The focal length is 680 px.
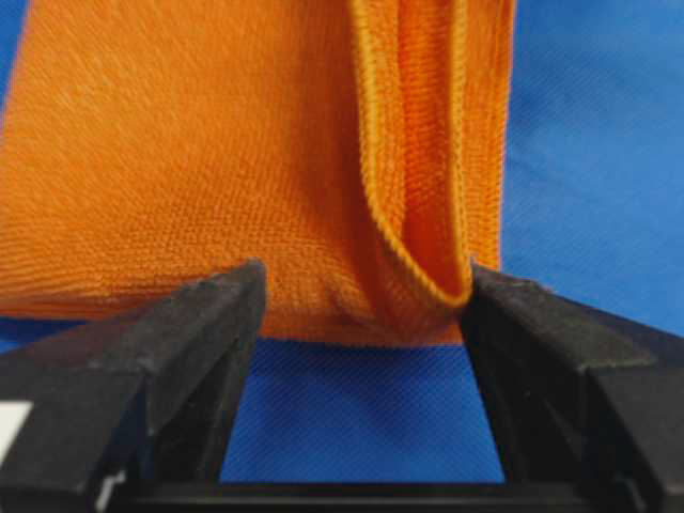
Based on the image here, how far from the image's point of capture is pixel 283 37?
7.44 inches

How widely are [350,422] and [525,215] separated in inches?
2.88

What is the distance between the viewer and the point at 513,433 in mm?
131

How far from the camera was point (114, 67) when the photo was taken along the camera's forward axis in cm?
19.1

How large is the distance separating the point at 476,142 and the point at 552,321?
3.43 inches

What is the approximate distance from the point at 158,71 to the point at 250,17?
0.03m

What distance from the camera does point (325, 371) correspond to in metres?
0.18

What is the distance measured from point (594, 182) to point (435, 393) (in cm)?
7.4

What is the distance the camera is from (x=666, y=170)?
0.615 ft

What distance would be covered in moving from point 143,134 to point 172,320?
93 mm

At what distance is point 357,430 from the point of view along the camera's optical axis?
0.17 metres

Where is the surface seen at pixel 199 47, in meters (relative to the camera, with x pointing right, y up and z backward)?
(-0.037, 0.058, -0.191)

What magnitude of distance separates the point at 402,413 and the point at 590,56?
11.7 cm

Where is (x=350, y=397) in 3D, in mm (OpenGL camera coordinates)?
(5, -38, -176)

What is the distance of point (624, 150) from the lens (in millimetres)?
190

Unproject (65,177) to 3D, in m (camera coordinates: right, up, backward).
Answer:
(-0.070, 0.020, -0.181)

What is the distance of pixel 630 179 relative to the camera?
0.19 metres

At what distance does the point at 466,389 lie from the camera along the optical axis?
17.5 centimetres
